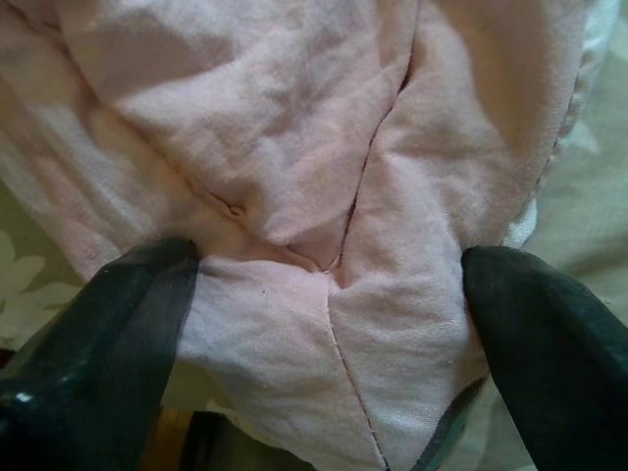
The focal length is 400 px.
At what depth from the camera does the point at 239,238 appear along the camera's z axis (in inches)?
4.05

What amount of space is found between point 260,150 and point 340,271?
3.7 cm

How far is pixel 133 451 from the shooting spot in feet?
0.229

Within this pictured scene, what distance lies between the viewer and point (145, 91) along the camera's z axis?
82 millimetres

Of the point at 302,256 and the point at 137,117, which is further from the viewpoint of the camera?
the point at 302,256

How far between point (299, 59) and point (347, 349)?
6.8 cm

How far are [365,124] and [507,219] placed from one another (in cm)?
4.2

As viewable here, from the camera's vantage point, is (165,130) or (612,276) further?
(612,276)

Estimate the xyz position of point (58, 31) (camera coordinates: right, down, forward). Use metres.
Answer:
(-0.051, -0.041, 0.080)

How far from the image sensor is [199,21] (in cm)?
7.5

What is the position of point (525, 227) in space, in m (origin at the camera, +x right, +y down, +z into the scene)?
(0.055, -0.001, 0.098)

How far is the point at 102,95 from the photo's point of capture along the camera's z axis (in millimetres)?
83

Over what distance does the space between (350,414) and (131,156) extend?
8.0 centimetres

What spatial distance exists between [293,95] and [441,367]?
73mm

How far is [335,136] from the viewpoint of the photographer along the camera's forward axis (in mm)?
95

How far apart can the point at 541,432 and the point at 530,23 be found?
82 millimetres

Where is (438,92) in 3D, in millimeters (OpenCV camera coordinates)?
(30, -33, 92)

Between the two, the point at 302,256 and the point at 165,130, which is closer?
the point at 165,130

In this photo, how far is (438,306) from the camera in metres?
0.091

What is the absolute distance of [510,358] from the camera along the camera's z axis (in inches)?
3.18

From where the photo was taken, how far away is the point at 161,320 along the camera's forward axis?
0.079 metres
